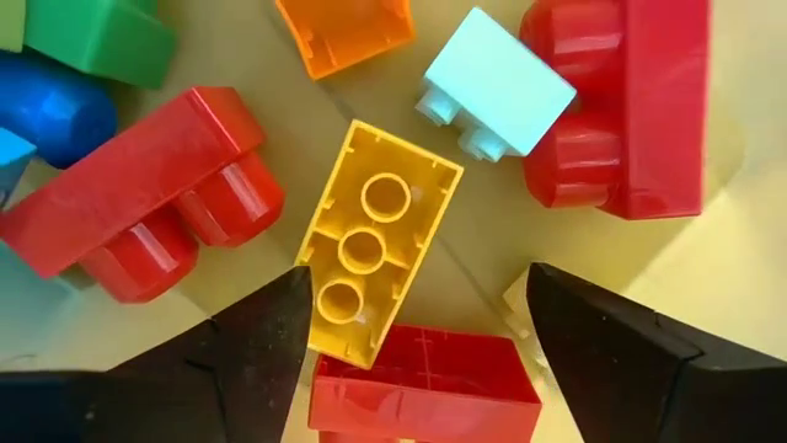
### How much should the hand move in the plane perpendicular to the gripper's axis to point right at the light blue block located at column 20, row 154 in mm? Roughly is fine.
Left: 95 mm, then up: 38 mm.

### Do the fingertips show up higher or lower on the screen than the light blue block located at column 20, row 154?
Lower.

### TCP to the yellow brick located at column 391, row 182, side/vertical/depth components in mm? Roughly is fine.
Left: 11 mm, then up: 28 mm, then forward: 8 mm.

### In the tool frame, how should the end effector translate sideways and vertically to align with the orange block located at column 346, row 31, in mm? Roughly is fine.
Left: 23 mm, then up: 65 mm.

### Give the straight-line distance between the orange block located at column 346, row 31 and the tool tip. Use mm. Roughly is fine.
72 mm.

